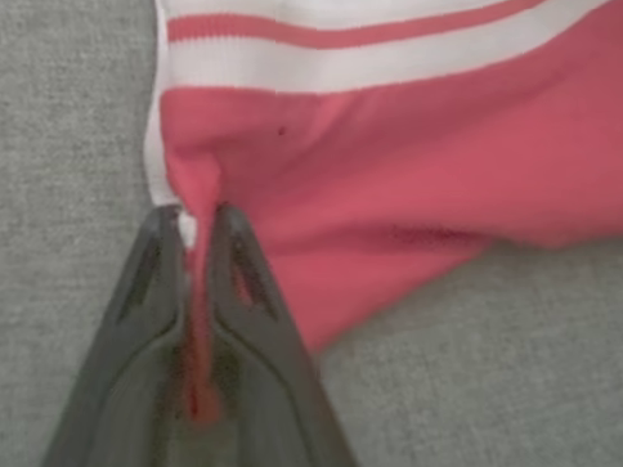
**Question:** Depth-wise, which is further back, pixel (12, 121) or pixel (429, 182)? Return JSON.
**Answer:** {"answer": "pixel (429, 182)"}

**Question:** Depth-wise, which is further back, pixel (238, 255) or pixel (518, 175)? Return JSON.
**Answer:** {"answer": "pixel (518, 175)"}

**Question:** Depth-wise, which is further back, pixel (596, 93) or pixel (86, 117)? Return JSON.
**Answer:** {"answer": "pixel (596, 93)"}

